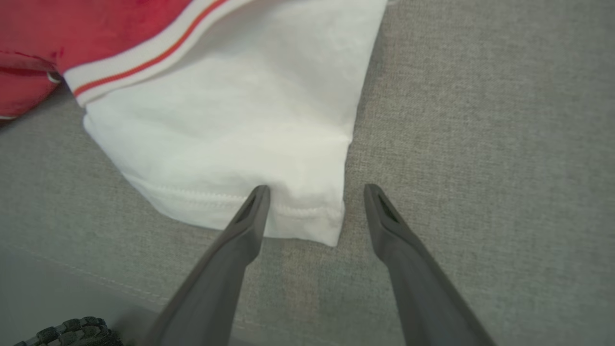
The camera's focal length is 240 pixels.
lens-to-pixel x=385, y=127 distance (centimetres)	11.6
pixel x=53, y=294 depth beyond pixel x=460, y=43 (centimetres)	2.4
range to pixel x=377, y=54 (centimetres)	12.4
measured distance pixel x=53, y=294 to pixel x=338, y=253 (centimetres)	18.8
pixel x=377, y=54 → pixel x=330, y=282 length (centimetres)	11.8
